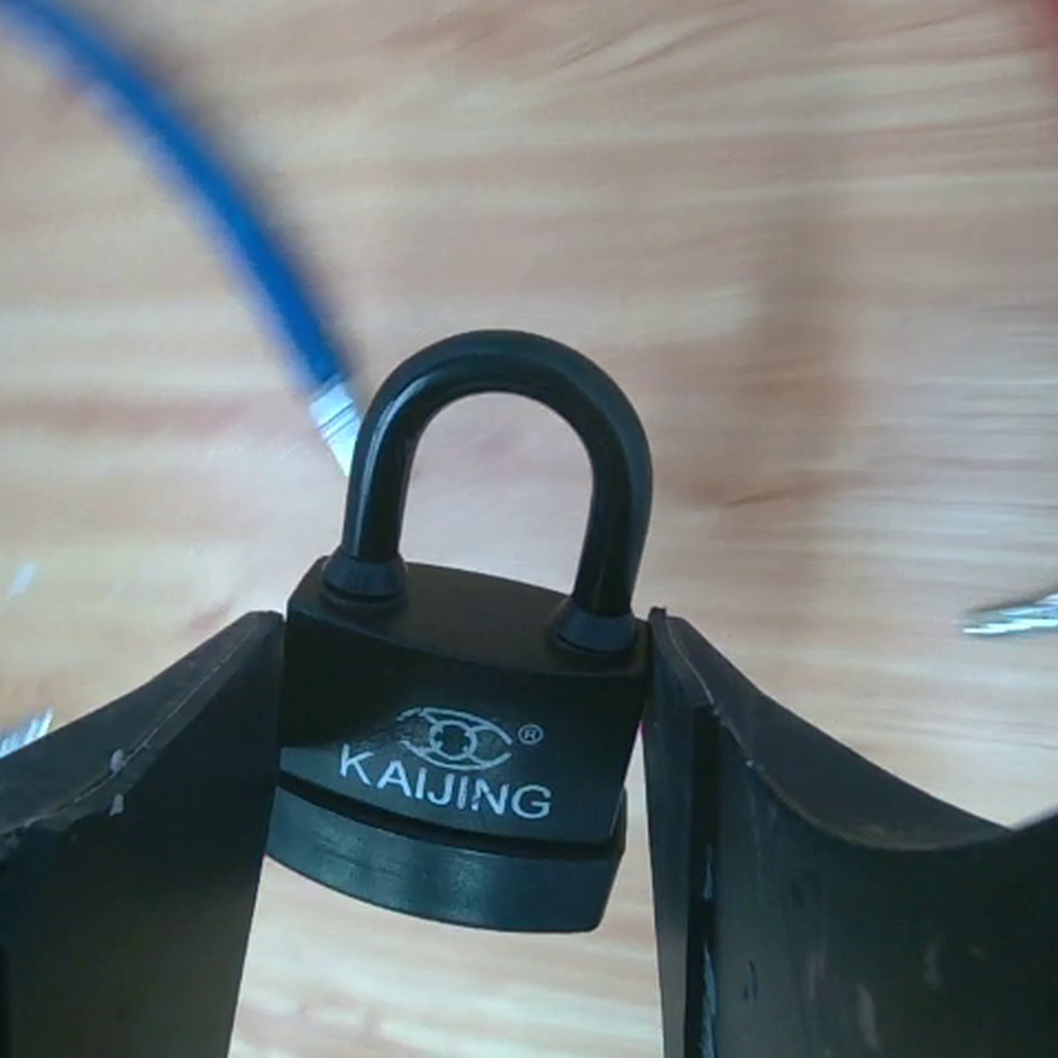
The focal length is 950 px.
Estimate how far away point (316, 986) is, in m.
0.30
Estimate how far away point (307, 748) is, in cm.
13.4
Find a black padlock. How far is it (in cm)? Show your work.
Position in the image: (466, 677)
Edge pixels: (432, 917), (510, 333)
Span in pixels = sqrt((510 - 432)**2 + (917 - 333)**2) = 589 px
Actual span ~ 8.1 cm
Depth = focal length * actual span / span in pixels = 950 * 8.1 / 589 = 13.1 cm
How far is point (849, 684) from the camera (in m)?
0.23
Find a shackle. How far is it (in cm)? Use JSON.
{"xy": [486, 362], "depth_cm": 12.3}
